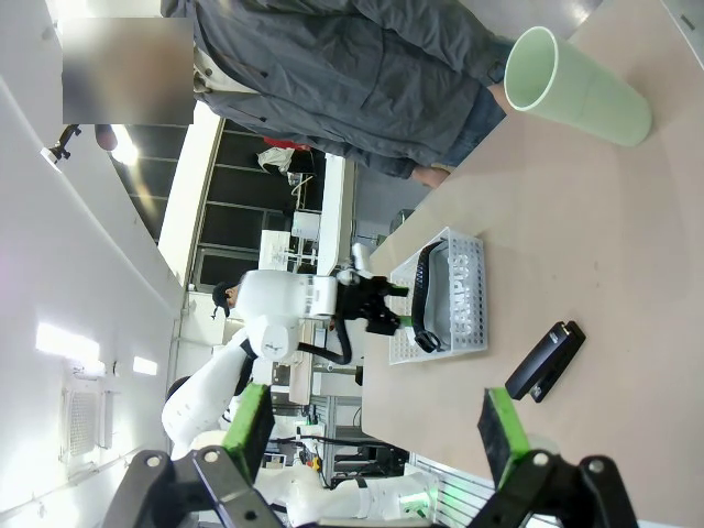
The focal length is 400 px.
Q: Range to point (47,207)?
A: Roughly 2087 mm.
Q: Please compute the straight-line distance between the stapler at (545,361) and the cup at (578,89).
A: About 298 mm, straight-line.
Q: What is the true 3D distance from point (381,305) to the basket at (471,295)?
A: About 184 mm apart.
